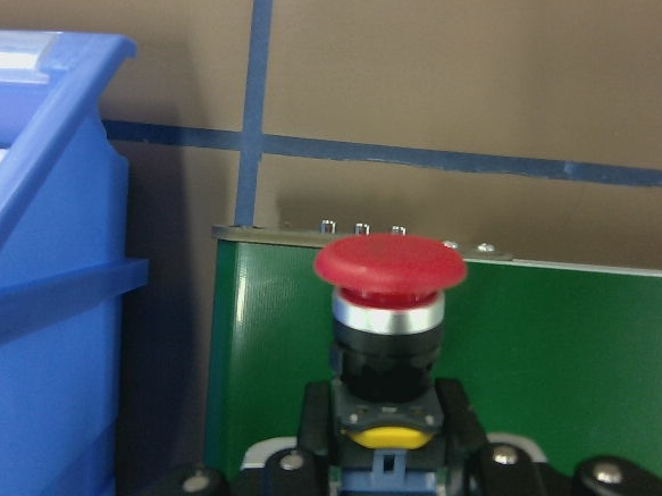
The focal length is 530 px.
1. How much left-right adjustment before the fingers are lined up with the red button at (x=380, y=269)?
2 mm to the left
2. From what the wrist cam shows, up or down to be dead-on the red button at (x=380, y=269)?
up
